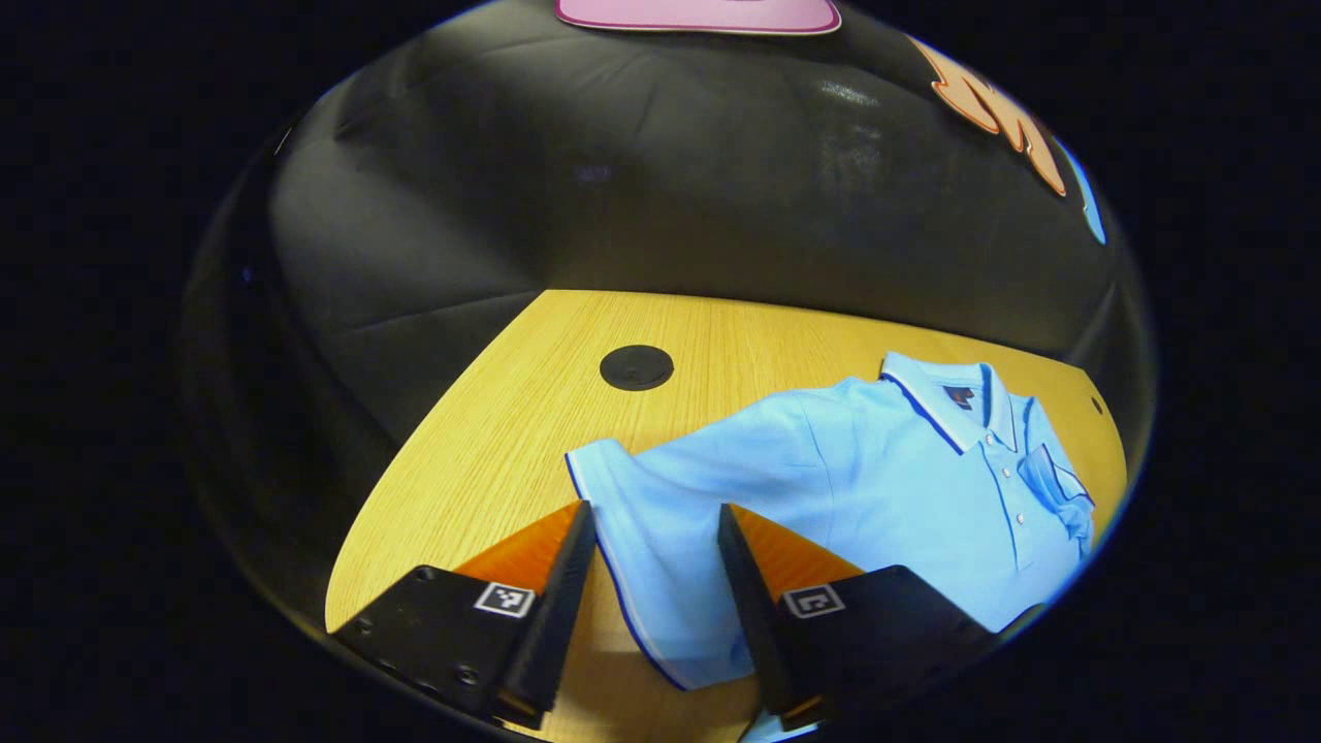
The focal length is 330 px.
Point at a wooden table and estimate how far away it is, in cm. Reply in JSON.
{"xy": [496, 445], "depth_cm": 17.4}
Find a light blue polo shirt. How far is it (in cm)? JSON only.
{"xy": [887, 485], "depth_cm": 15.0}
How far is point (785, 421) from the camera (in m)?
0.191
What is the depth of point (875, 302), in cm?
29.0
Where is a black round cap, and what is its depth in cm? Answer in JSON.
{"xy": [637, 367], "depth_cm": 23.5}
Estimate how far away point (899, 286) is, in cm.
26.9
